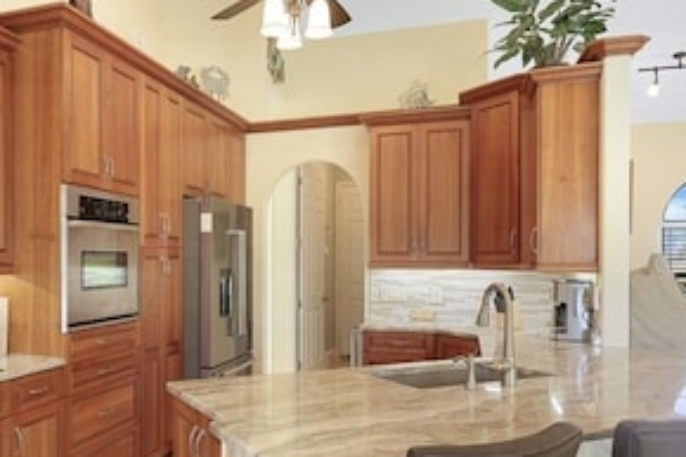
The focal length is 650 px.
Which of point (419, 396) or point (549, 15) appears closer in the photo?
point (419, 396)

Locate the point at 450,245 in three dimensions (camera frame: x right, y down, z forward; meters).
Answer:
(0.74, 0.14, 5.08)

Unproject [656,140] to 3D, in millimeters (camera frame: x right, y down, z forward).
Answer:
(3580, -994, 8709)

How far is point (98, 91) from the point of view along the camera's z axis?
3.33 meters

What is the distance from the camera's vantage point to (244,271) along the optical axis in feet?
16.6

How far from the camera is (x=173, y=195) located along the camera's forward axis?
417 centimetres

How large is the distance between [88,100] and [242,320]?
224 cm

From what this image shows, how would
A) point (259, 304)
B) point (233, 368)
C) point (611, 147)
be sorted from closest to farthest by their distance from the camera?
point (611, 147) → point (233, 368) → point (259, 304)

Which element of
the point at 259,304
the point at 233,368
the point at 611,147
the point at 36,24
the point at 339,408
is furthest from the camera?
the point at 259,304

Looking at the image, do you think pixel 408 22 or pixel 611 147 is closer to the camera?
pixel 611 147

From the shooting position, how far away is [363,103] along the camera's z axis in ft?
19.9

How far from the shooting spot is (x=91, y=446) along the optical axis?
3112 millimetres

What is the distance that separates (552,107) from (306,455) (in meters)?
2.97

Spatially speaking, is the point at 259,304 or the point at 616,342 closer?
the point at 616,342

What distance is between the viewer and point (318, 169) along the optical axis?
7.52m

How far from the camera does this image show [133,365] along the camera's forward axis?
11.7ft

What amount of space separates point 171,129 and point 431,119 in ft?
6.52

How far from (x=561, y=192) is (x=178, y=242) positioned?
2298 mm

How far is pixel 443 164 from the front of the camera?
16.8 feet

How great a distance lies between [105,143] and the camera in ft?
11.1

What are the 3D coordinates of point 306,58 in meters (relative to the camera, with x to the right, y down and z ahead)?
(-0.40, -1.55, 6.18)

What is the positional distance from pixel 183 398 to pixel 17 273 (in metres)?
1.43

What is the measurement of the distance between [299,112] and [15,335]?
3.76 m
